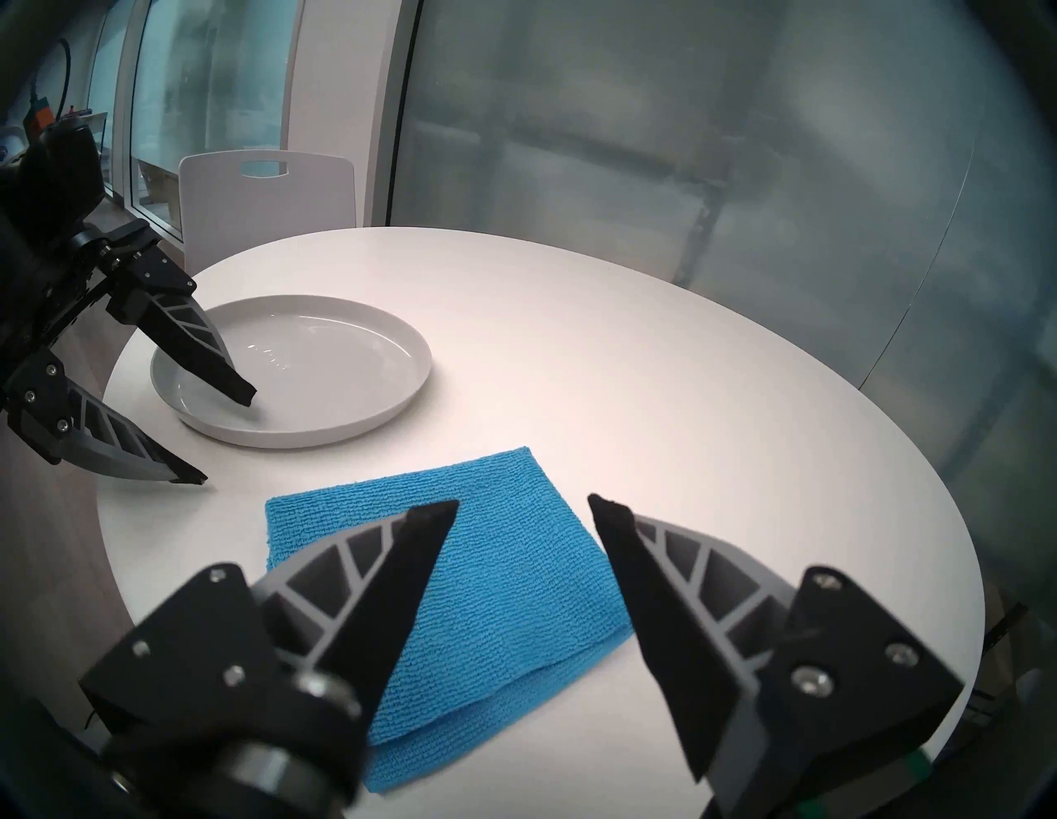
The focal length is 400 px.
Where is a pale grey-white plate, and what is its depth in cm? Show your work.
Position in the image: (332, 368)
Edge pixels: (150, 371), (429, 371)
Size in the image = 429 − 150 = 279 px
Physical size ≈ 18.3 cm
Distance from the camera = focal length × physical size / size in the image = 400 × 18.3 / 279 = 26.2 cm
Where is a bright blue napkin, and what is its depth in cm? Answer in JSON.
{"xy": [522, 609], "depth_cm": 17.0}
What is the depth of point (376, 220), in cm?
122.8
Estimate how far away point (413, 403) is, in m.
0.282
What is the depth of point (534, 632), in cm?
16.2
